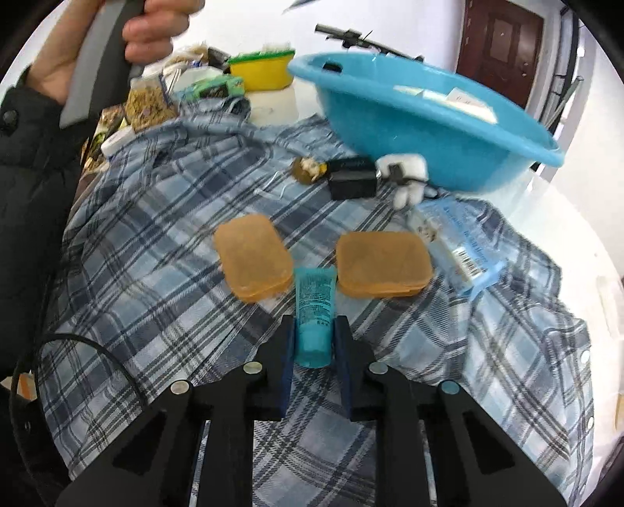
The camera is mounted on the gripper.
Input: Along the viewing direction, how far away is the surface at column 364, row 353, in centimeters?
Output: Around 9.0 cm.
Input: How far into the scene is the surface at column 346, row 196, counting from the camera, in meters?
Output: Around 0.198 m.
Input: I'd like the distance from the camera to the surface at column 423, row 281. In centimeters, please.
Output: Around 13.7 cm.
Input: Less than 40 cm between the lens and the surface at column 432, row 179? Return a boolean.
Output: True
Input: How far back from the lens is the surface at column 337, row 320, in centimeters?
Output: Around 11.6 cm.
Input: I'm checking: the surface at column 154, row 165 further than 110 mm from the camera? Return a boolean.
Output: True
